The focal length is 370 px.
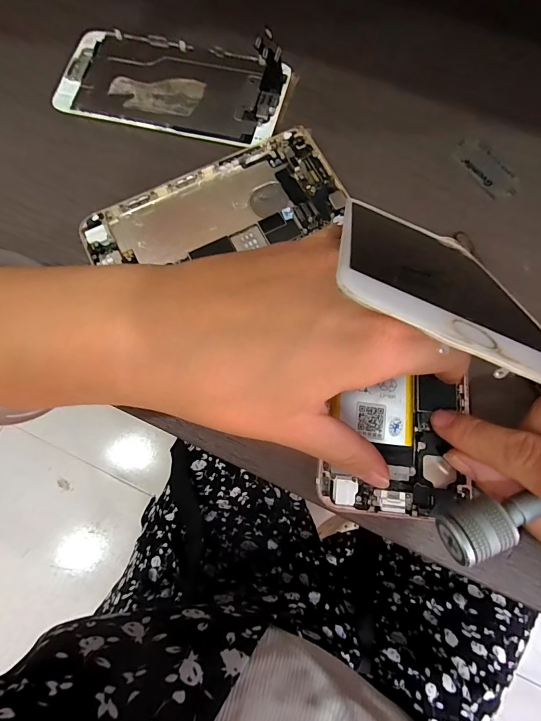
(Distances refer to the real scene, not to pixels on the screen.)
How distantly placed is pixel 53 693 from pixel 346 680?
0.517 feet

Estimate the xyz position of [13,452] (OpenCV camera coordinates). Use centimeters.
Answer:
(-70.9, 25.5, 102.0)

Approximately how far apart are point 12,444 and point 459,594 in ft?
3.645

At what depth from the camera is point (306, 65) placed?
0.227m

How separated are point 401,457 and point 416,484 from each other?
1.3 cm

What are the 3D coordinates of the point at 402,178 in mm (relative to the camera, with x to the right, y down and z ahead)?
(74, -102, 207)

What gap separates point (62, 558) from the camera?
930 mm

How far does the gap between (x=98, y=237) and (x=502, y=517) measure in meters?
0.219

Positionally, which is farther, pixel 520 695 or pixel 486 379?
pixel 520 695

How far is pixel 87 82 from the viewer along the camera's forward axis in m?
0.226

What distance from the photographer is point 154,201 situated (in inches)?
8.10

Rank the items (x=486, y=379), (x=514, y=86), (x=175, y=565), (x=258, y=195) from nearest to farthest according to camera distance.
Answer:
(x=486, y=379) → (x=258, y=195) → (x=514, y=86) → (x=175, y=565)

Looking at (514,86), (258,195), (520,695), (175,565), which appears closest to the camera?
(258,195)

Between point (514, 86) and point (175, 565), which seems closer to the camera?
point (514, 86)

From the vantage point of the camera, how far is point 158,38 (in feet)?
0.760

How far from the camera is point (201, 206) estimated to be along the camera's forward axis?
0.206 m

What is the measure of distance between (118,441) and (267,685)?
94.9cm

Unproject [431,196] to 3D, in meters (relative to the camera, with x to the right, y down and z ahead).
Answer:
(0.089, -0.091, 0.204)

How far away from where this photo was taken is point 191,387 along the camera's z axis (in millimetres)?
112

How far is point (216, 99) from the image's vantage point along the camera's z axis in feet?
0.720

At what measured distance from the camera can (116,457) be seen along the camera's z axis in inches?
40.42

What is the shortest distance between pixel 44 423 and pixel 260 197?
1092mm

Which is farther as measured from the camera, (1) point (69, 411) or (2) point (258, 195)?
(1) point (69, 411)
